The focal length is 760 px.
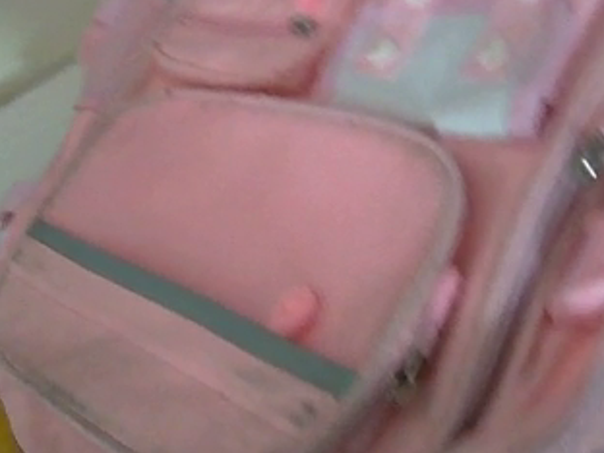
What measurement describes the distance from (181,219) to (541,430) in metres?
0.169

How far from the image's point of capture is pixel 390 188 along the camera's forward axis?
266 mm

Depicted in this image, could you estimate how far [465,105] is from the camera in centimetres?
26.7

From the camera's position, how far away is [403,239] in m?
0.253

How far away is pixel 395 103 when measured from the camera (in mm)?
293

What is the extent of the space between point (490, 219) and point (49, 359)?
7.20 inches

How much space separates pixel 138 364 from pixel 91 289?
2.12 inches

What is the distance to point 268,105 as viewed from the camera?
32.5 cm

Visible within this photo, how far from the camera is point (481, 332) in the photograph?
23.2 cm

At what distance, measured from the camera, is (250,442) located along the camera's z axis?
0.241 metres

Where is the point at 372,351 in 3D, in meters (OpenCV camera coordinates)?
(0.022, 0.038, 0.239)

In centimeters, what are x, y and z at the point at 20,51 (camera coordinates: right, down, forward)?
(-22.6, -14.2, 62.9)

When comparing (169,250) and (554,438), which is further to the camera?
(169,250)

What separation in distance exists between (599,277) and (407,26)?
0.148 meters

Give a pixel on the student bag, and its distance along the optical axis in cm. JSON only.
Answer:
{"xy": [403, 227], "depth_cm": 25.5}

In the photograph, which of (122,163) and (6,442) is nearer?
(6,442)

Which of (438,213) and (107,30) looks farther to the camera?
(107,30)

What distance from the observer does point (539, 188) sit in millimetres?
234
